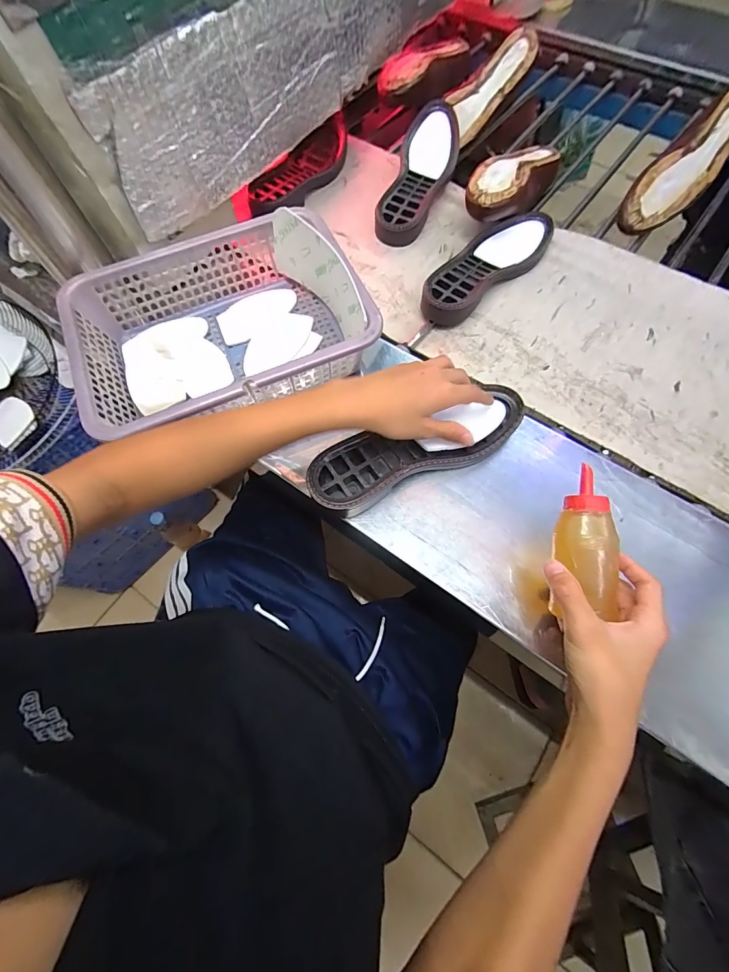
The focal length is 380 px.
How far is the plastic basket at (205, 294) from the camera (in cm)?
46.5
